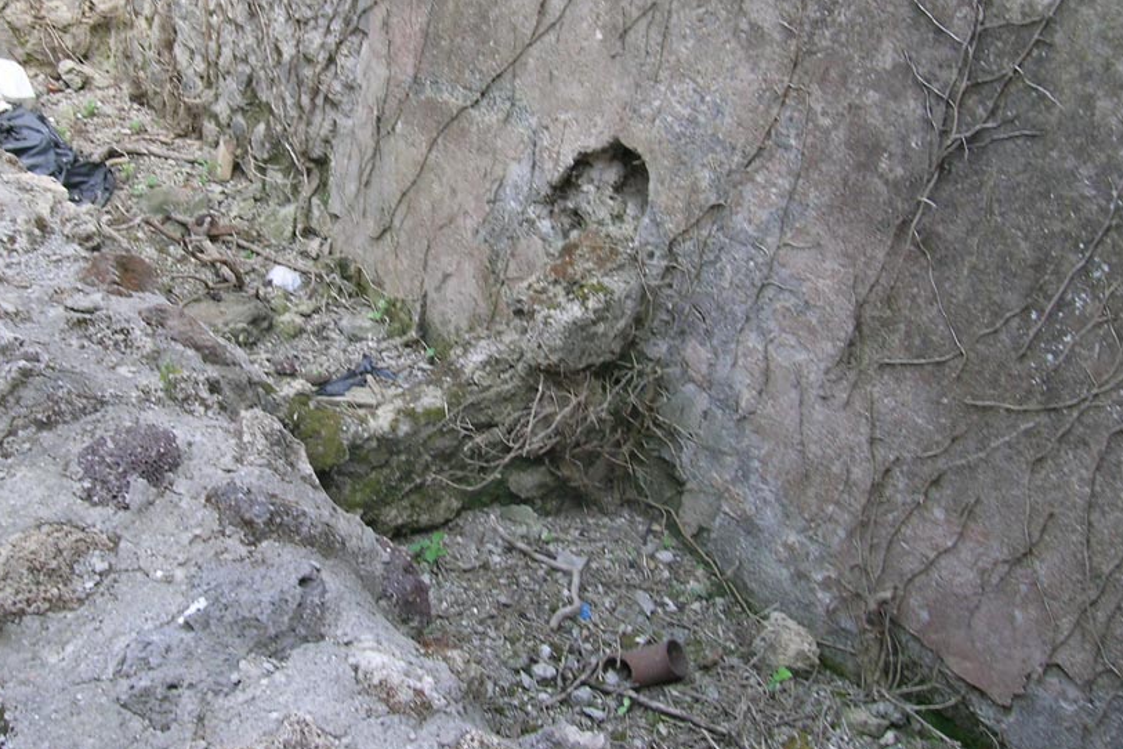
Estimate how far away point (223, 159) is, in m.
4.53
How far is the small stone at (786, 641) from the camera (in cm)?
222.1
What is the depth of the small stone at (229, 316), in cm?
318.1
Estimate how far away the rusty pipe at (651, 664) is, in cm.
216.8
